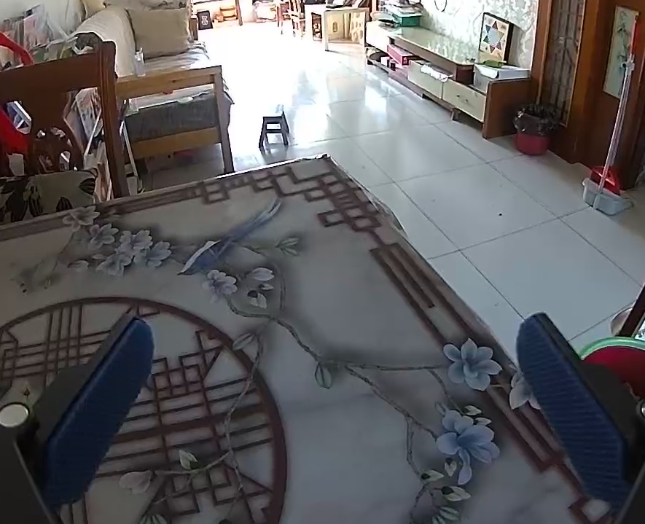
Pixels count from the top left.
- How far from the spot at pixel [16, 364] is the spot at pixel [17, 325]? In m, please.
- Around 0.069 m.
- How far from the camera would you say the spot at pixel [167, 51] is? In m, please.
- Around 3.013 m.
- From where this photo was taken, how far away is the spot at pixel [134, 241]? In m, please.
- Around 0.612 m.
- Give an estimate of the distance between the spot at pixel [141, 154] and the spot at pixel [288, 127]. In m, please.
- Around 1.021 m.
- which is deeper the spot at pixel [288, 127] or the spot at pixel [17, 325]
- The spot at pixel [288, 127].
